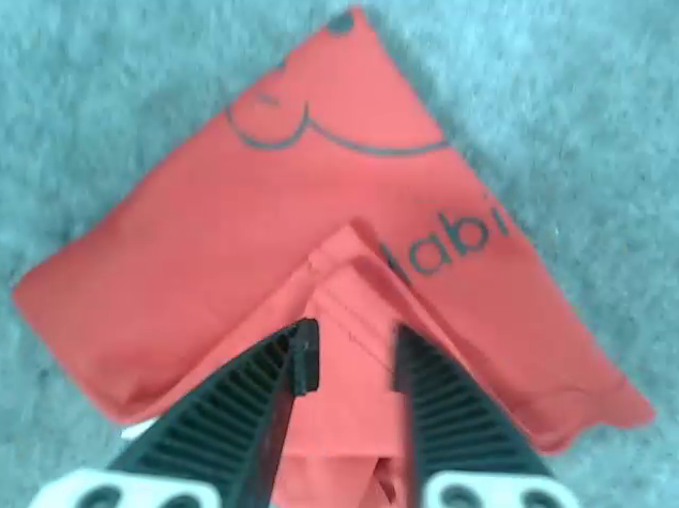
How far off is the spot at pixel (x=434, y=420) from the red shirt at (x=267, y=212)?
Around 3.5 inches.

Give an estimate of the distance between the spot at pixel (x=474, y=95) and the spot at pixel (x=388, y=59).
Around 1.5 inches.

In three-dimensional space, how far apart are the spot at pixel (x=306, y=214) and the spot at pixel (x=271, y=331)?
Around 1.6 inches.

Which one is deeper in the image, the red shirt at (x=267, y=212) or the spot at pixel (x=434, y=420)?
The red shirt at (x=267, y=212).

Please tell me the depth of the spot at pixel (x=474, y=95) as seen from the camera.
Around 6.6 inches.

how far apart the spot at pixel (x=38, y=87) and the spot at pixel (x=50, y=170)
Around 1.1 inches.

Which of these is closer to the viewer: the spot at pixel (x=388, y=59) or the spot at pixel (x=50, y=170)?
The spot at pixel (x=388, y=59).

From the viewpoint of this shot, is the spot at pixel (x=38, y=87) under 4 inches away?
No.

